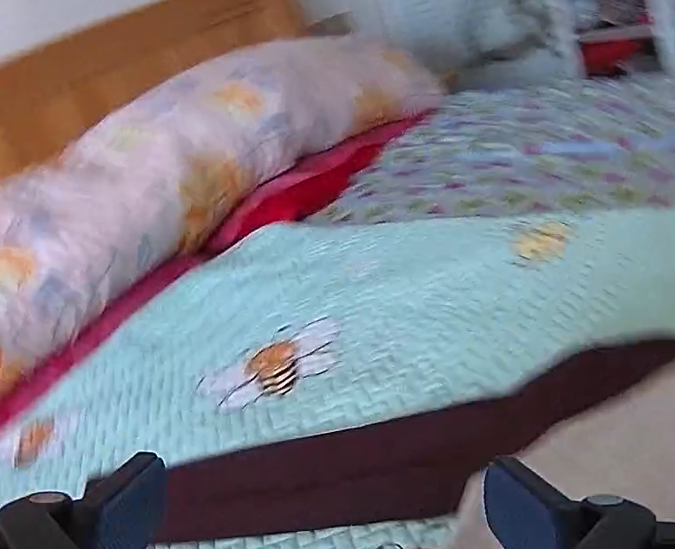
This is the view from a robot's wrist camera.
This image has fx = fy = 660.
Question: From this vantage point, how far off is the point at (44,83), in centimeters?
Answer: 131.0 cm.

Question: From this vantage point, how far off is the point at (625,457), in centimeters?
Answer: 46.1 cm.

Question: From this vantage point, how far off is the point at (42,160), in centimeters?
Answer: 130.7 cm.

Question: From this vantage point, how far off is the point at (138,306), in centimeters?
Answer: 103.1 cm.

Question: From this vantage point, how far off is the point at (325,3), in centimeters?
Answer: 228.8 cm.

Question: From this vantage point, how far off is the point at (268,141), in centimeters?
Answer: 121.8 cm.

